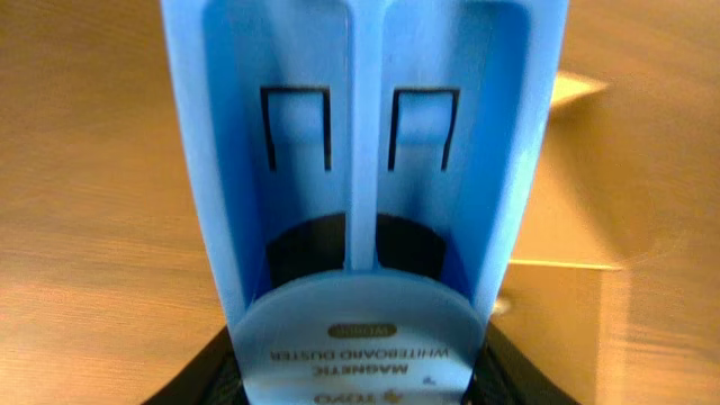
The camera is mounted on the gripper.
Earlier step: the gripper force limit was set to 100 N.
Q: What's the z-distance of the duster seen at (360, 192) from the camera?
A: 6.1 centimetres
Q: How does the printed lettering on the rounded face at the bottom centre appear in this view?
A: The lettering appears upside down.
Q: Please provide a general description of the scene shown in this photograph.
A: A blue magnetic whiteboard duster fills the centre of the view, with black gripper parts visible on either side of its lower end. Behind it is a blurred brown surface, with a tan, box-like object on the right.
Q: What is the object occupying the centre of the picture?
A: A magnetic whiteboard duster
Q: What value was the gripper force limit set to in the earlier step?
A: The gripper force limit was set to 100 N.
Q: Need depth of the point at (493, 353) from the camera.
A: 6.8 centimetres
